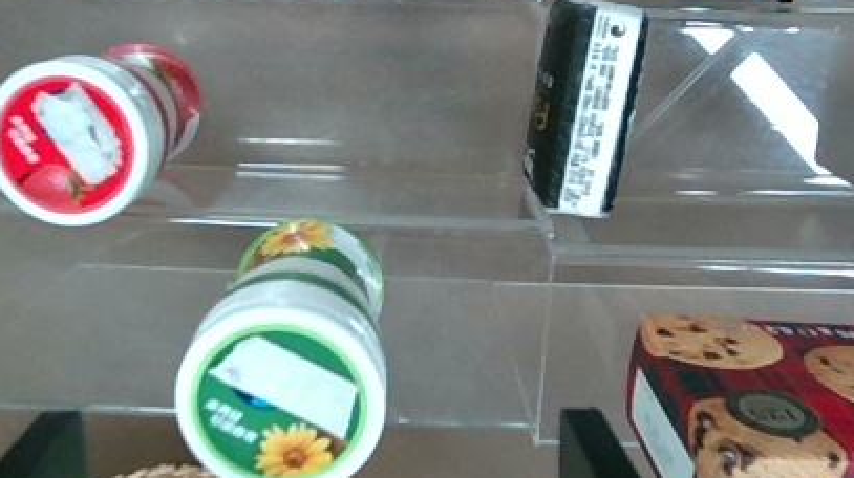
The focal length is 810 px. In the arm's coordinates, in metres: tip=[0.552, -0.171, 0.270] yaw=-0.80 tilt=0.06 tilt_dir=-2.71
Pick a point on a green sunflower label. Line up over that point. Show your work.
Green sunflower label: pixel (282, 395)
Spot straight below the gripper: (344, 306)
Offset right in the image ≈ -0.015 m
Offset up in the image ≈ -0.020 m
Image right, in the arm's axes = (cos(yaw), sin(yaw)) = (cos(-0.80), sin(-0.80)) = (0.697, -0.717)
Image up, in the arm's axes = (-sin(yaw), cos(yaw)) = (0.717, 0.697)
Move = offset right · image right + offset up · image up = -0.015 · (0.697, -0.717) + (-0.020) · (0.717, 0.697) = (-0.025, -0.003) m
Goal = tip + move = (0.552, -0.171) + (-0.025, -0.003) = (0.527, -0.174) m
Length of the move = √((-0.025)² + (-0.003)²) = 0.025 m
Lined up already (within 0.02 m)? 0.025 ≥ 0.02, so no
